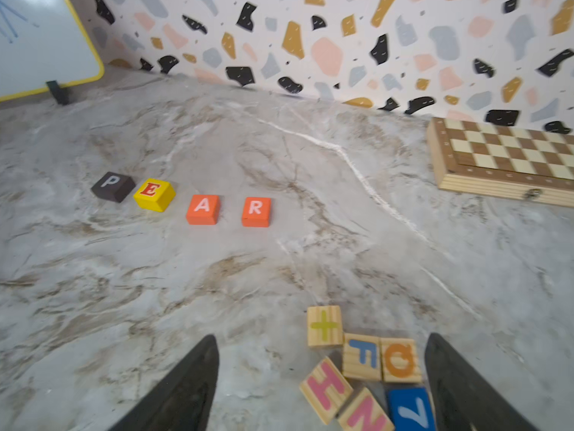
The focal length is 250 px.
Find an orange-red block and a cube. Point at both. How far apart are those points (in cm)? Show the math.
Orange-red block: pixel (256, 212), depth ~ 28.6 cm
Cube: pixel (112, 188), depth ~ 29.1 cm
Offset across the image ~ 16.8 cm
Depth offset = 29.1 - 28.6 = 0.5 cm
Distance = sqrt(offset across the image**2 + depth offset**2) = sqrt(16.8**2 + 0.5**2) = 16.8 cm
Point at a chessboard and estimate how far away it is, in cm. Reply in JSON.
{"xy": [490, 160], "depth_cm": 34.3}
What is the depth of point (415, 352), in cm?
21.0
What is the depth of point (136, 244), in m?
0.268
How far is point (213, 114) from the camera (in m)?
0.416
